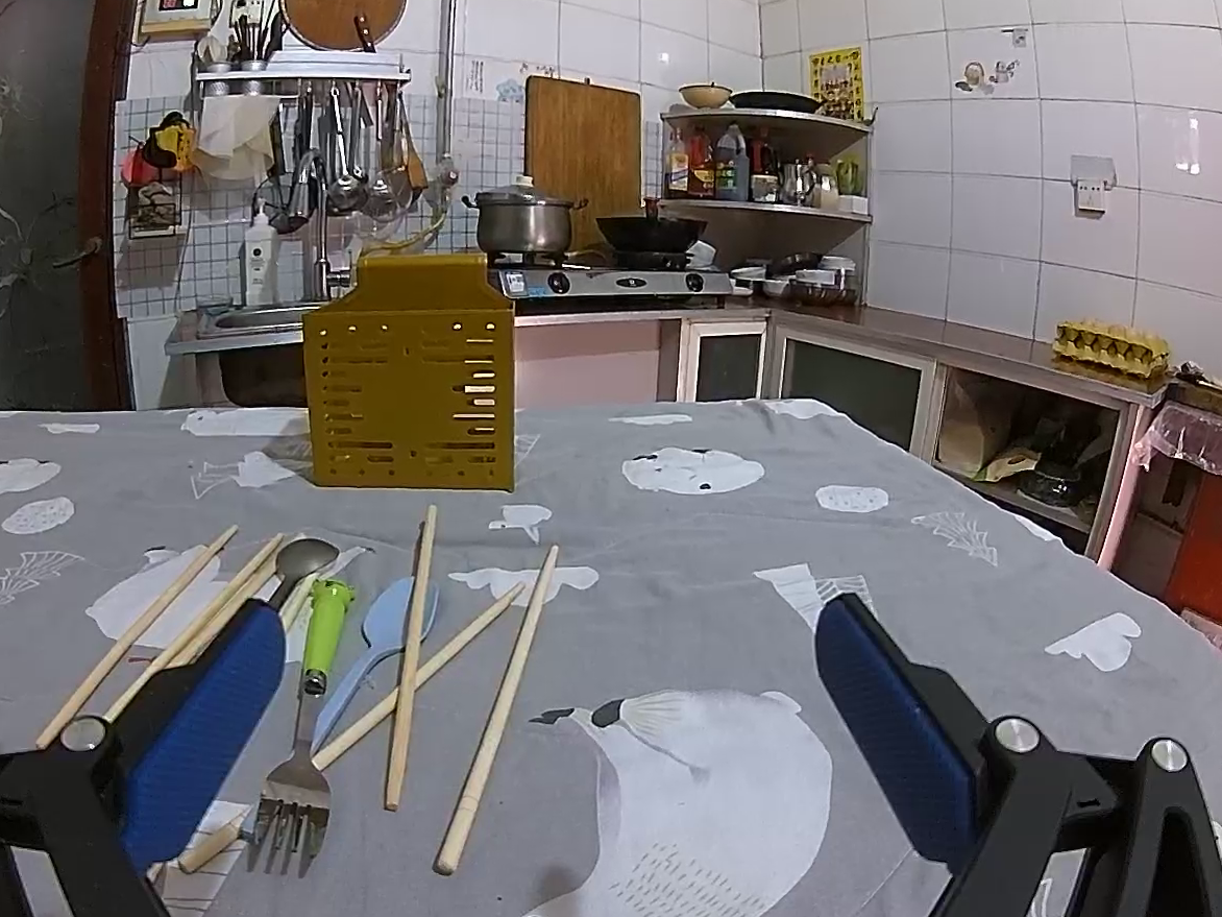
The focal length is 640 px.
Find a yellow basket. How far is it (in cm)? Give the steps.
Position in the image: (414, 354)
Edges: (306, 372), (513, 372)
Apparent size = 513 - 306 = 207 px
Actual size ≈ 14.9 cm
Distance from the camera = focal length × actual size / apparent size = 640 × 14.9 / 207 = 46.1 cm
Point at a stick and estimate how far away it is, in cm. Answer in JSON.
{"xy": [454, 844], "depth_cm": 16.6}
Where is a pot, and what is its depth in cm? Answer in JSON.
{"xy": [530, 222], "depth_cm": 152.1}
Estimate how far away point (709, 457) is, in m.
0.521
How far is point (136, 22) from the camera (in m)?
1.227
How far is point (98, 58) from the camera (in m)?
1.211
